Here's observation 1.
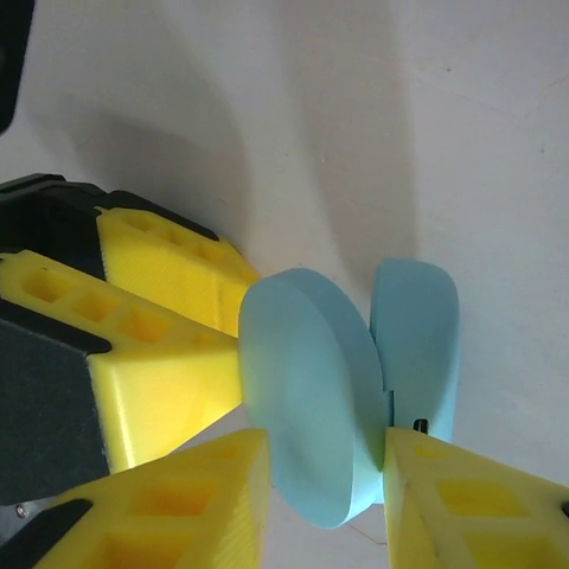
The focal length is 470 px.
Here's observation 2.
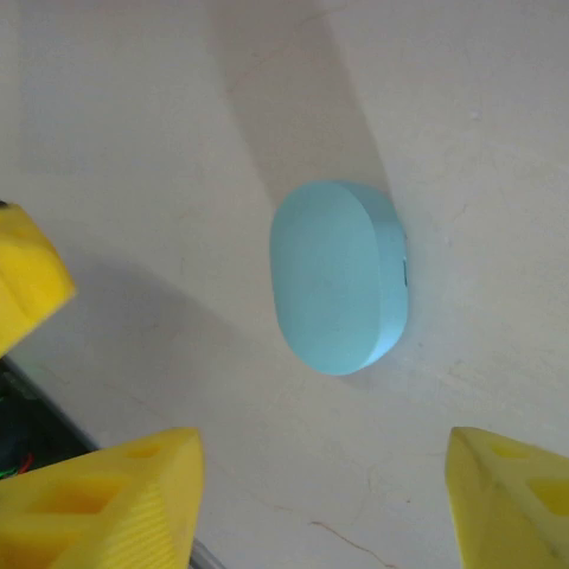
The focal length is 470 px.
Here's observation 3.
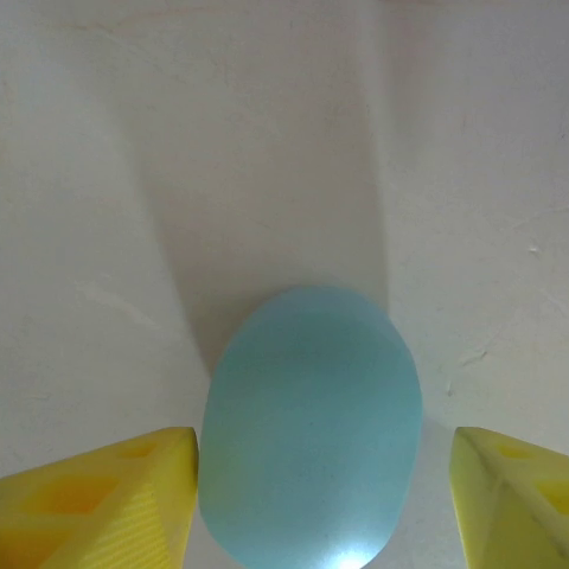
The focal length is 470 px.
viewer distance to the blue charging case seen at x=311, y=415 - 83 millimetres
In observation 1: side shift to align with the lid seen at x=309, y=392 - left: 3 millimetres
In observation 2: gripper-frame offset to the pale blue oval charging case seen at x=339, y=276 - right: 4 millimetres, up: 14 millimetres, forward: 52 millimetres
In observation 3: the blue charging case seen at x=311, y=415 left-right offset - left: 3 millimetres
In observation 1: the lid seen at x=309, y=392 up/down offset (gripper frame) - up: 11 millimetres
